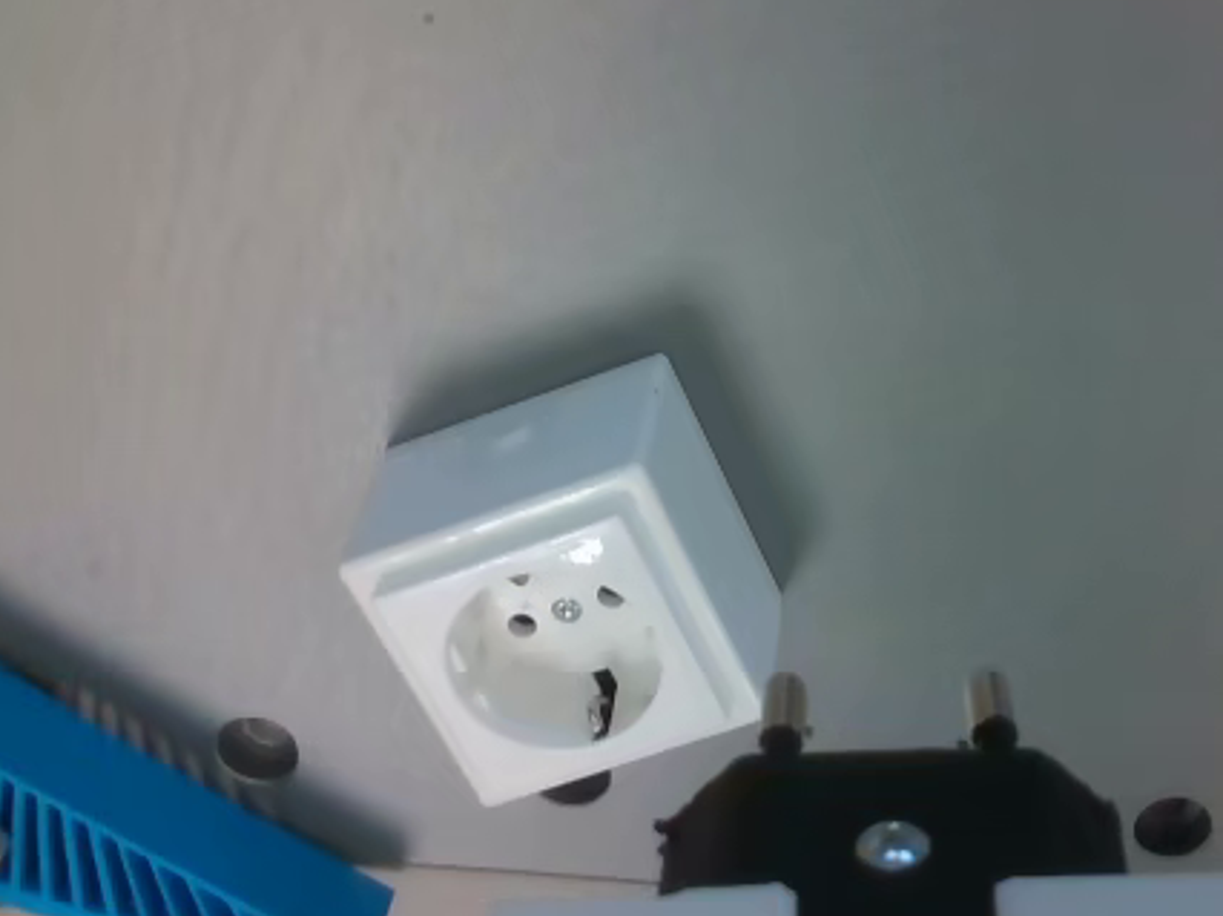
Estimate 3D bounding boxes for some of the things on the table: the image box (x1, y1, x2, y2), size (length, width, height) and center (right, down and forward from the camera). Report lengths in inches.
white power socket: [342, 356, 781, 804], [2.4, 2.3, 2.0], [-0.2, 0.8, 13.4] in

